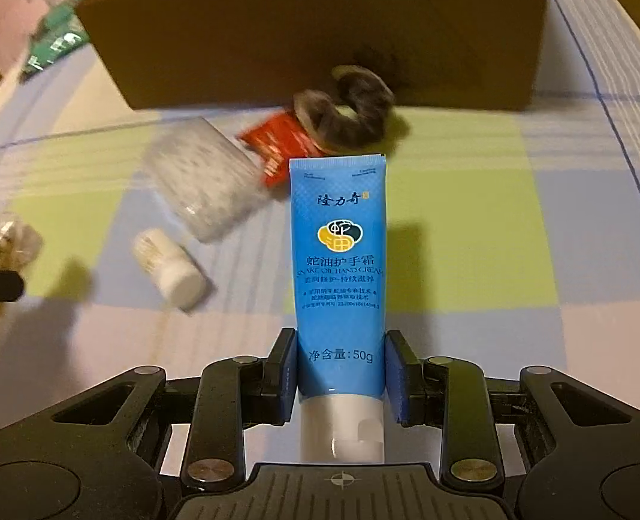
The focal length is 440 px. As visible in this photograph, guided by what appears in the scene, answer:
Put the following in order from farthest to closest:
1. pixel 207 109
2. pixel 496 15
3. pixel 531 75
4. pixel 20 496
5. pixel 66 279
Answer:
pixel 207 109 → pixel 66 279 → pixel 531 75 → pixel 496 15 → pixel 20 496

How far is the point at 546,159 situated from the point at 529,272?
0.287ft

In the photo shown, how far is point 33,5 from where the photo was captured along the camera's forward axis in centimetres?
104.5

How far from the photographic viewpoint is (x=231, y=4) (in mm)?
251

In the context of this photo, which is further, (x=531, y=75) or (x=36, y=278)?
(x=36, y=278)

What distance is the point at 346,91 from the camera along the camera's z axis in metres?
0.282

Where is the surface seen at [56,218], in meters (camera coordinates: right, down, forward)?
(-0.219, -0.031, 0.323)

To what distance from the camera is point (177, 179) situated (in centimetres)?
27.9

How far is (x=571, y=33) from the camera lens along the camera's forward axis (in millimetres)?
316

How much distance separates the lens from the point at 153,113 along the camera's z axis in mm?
363

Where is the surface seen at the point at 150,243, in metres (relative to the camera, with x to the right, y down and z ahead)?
(-0.101, -0.009, 0.253)

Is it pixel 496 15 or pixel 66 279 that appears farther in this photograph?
pixel 66 279

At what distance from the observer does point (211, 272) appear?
266 millimetres

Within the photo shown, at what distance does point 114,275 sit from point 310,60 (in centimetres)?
19.8

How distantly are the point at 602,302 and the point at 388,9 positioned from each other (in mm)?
209

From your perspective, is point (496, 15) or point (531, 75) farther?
point (531, 75)

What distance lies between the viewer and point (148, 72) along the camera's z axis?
1.049 ft

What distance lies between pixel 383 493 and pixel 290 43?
0.924ft

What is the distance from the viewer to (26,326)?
10.73 inches

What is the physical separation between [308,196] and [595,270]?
18.4 cm

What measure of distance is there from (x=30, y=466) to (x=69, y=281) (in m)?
0.272

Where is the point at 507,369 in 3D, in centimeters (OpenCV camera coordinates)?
(9.1, 5.5, 20.1)

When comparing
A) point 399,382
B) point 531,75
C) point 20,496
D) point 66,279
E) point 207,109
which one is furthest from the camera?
point 207,109
